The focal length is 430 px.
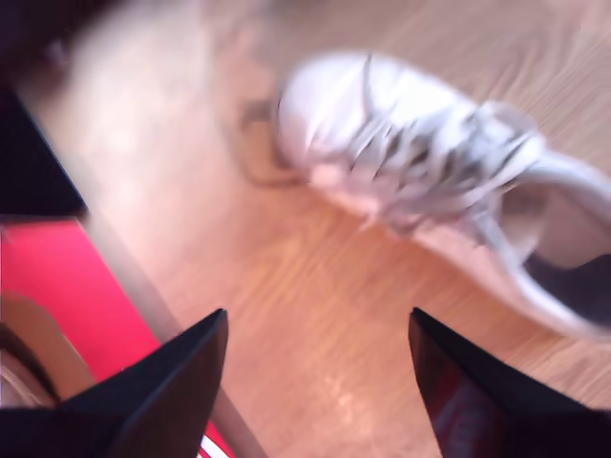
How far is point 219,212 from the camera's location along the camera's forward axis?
0.33 meters

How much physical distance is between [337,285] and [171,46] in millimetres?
219

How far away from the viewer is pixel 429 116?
0.849 ft

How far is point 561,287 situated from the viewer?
0.29 m

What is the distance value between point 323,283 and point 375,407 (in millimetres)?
98

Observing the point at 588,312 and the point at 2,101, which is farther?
the point at 2,101

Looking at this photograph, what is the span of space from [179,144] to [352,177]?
141 mm

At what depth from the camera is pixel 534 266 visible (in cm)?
29.9

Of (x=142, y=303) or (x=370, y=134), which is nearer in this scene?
(x=370, y=134)

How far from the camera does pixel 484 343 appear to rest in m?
0.31

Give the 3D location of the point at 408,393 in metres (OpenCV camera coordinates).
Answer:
(0.070, 0.119, 0.315)

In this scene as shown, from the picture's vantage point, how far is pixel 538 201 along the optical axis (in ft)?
0.97

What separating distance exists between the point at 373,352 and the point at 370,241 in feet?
0.27

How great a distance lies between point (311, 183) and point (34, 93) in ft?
0.75

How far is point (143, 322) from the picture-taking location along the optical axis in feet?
1.10

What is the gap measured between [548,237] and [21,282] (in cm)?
32.9

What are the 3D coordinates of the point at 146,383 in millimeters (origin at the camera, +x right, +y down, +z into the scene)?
(-33, 31, 87)

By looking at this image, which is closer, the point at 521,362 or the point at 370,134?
the point at 370,134

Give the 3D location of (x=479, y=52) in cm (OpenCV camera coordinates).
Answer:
(11.8, -12.4, 30.6)

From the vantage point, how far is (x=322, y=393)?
322 mm

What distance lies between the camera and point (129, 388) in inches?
3.34
